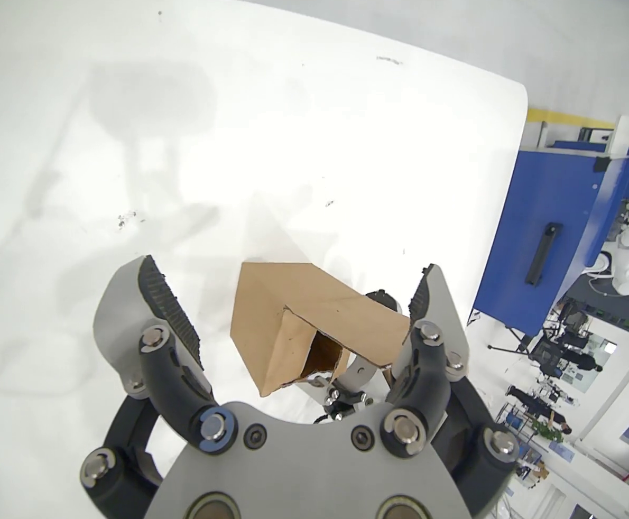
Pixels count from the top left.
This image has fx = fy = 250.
At what distance from the camera does the spot at (59, 102) appear?
[a] 126 millimeters [b] 35 millimeters [c] 66 millimeters
-> a
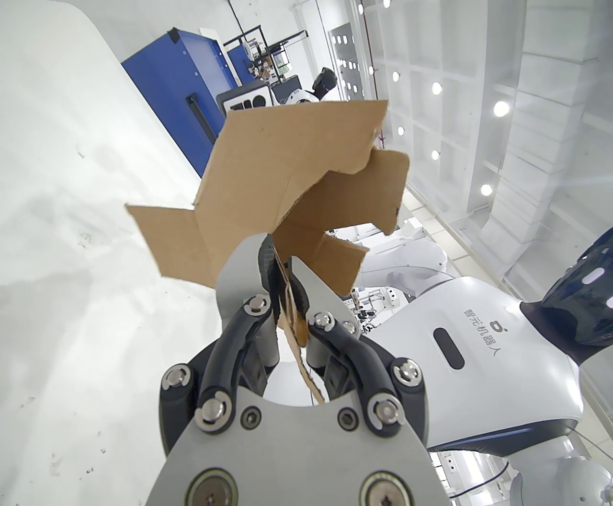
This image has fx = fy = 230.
At what distance from the camera does the spot at (366, 40) appear?
[a] 5448 millimeters [b] 17573 millimeters [c] 9785 millimeters
-> a
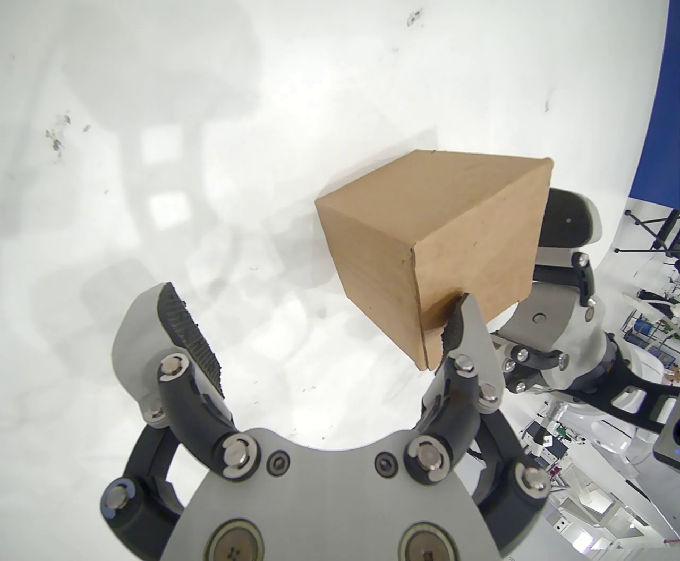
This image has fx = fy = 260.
At what distance from the camera does the spot at (129, 28) appear?
[a] 82 millimeters [b] 152 millimeters
-> a
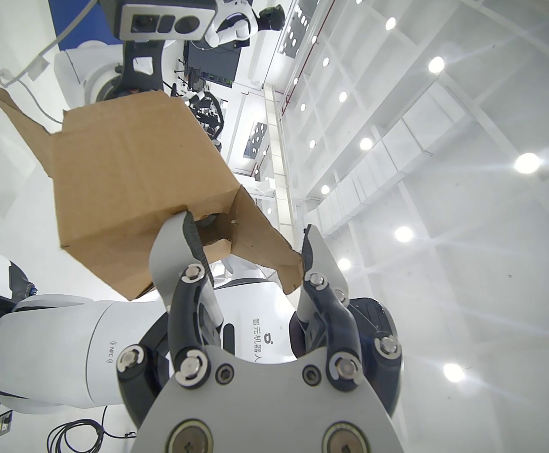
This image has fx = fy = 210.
At what distance from the camera does the spot at (450, 306) appear?
[a] 4227 millimeters [b] 1929 millimeters [c] 2856 millimeters
-> c
